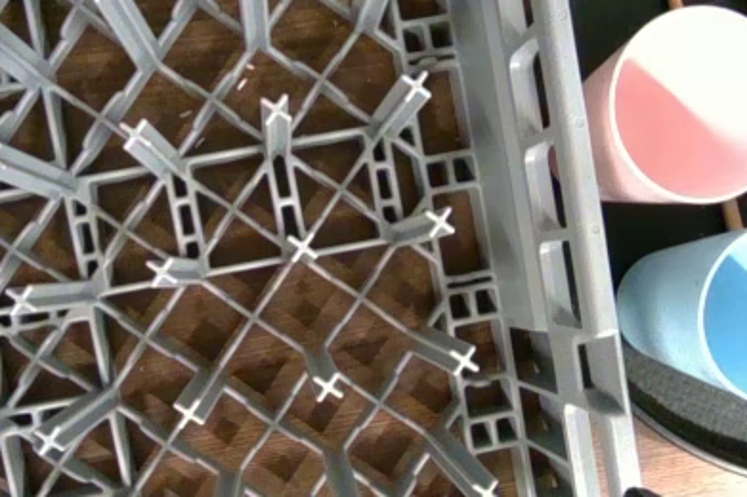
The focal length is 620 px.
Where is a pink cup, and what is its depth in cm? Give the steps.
Location: (688, 94)
Edges: (689, 8), (689, 201)
Size in pixels = 201 - 8 = 193 px
Actual size ≈ 7.5 cm
Distance = focal length * actual size / size in pixels = 620 * 7.5 / 193 = 24.1 cm
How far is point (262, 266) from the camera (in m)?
0.310
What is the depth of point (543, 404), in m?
0.313
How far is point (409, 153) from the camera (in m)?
0.311
